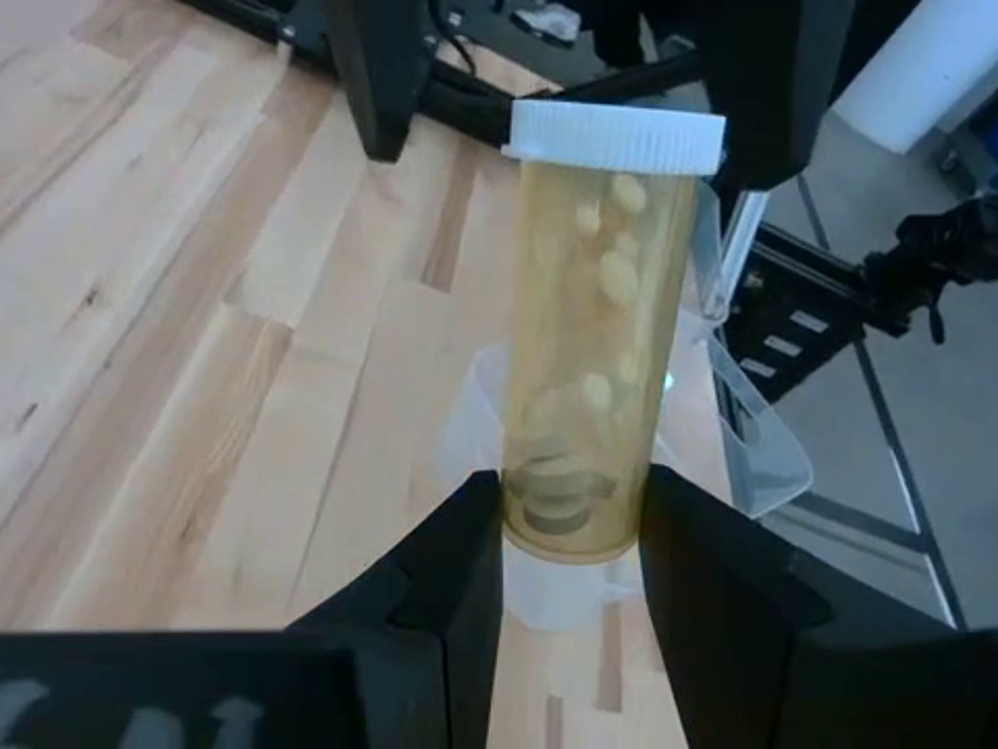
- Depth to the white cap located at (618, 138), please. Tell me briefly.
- The depth is 7.7 cm.
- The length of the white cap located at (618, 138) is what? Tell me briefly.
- 2.6 cm.
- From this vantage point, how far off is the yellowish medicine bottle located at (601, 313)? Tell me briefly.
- It's roughly 8.7 cm from the lens.
